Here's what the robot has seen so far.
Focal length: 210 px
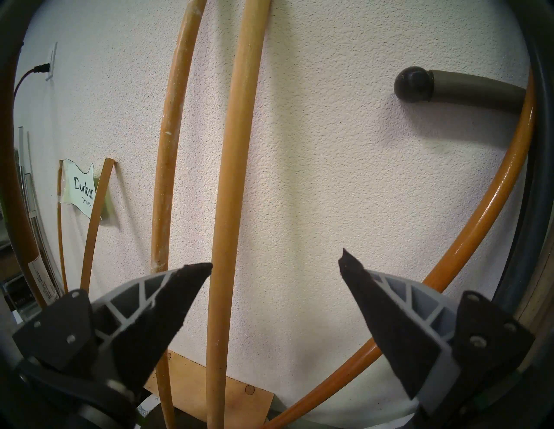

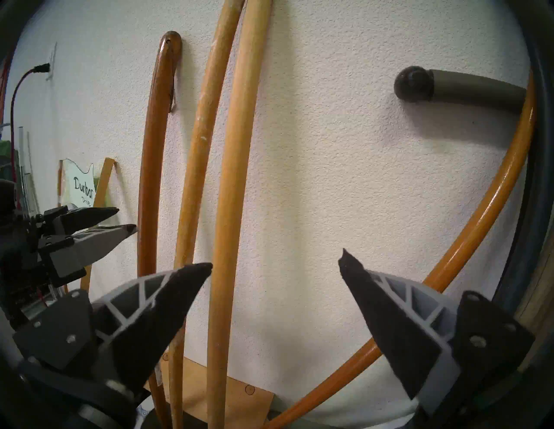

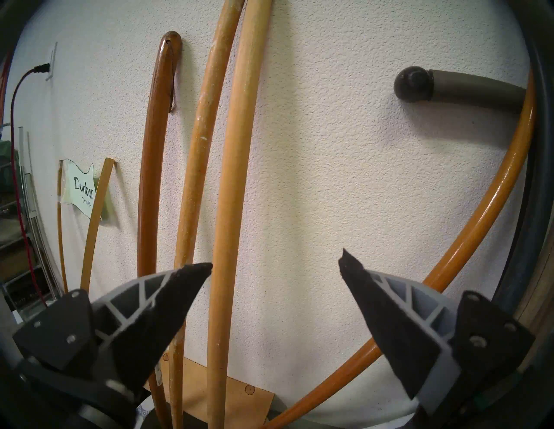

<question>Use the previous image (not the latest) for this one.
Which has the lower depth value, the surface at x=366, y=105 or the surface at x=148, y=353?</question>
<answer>The surface at x=148, y=353, by the look of it.</answer>
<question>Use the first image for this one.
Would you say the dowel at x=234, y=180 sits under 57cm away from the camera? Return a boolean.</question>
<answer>true</answer>
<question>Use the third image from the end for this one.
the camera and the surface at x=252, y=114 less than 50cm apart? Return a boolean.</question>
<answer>true</answer>
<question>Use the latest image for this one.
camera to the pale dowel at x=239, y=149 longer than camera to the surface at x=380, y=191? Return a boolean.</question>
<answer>false</answer>
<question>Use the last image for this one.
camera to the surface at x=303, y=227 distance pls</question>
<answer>Close to 32.1cm.</answer>
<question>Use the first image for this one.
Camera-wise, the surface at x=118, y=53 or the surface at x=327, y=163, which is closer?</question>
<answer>The surface at x=327, y=163 is in front.</answer>
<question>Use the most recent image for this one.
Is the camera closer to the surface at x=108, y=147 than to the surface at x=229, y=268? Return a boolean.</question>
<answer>false</answer>
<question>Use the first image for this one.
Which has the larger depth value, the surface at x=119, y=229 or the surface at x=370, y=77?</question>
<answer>It's the surface at x=119, y=229.</answer>
